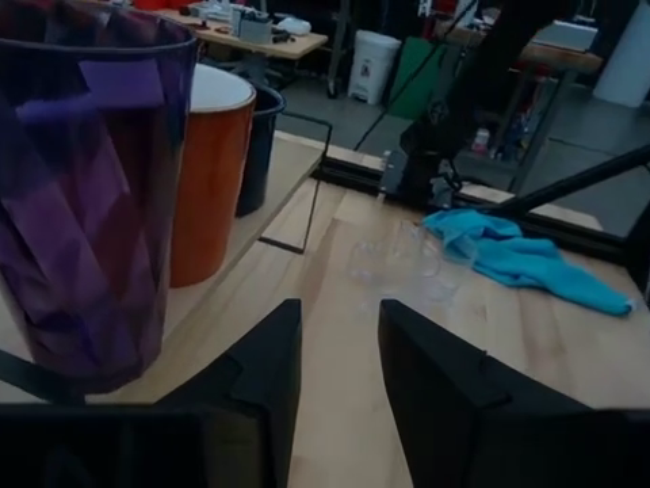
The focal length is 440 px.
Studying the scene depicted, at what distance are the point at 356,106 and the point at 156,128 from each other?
13.777ft

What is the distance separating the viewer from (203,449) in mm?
34

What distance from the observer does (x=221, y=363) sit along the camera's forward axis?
0.071 m

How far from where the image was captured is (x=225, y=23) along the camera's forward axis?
95.25 inches

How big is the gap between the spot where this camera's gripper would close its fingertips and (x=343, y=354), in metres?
0.373

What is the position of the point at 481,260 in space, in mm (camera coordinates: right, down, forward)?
(236, 26, 672)

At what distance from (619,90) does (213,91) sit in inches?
256.54

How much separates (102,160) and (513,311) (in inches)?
22.39

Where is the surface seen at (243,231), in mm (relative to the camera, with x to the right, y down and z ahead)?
(-66, -10, 352)

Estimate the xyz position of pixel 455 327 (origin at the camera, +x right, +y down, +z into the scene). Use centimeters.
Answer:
(16.0, 10.2, 54.4)

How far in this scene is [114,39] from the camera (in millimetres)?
192

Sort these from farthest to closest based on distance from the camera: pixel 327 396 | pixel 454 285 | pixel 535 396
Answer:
pixel 454 285
pixel 327 396
pixel 535 396

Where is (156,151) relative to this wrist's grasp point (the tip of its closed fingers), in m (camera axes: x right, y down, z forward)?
(-0.070, -0.056, 0.056)

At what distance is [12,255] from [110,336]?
5.4 cm

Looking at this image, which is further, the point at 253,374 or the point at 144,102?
the point at 144,102

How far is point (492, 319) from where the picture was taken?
1.879ft

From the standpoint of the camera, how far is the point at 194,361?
421mm

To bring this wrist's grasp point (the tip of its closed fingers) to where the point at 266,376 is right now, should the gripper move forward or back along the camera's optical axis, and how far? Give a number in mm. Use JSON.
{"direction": "back", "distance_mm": 43}

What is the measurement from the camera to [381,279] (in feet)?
1.957

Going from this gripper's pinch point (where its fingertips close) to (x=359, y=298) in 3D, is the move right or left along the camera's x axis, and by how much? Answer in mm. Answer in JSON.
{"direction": "right", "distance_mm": 37}

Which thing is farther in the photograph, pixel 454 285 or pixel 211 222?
pixel 454 285

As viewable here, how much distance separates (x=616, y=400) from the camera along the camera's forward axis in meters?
0.493

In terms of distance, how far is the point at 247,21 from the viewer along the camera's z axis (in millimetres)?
2202

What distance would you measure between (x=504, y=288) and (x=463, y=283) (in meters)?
0.065

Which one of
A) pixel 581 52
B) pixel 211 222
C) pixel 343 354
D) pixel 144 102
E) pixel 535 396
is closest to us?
pixel 535 396

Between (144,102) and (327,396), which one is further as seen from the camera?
(327,396)

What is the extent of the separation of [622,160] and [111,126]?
2.537 ft
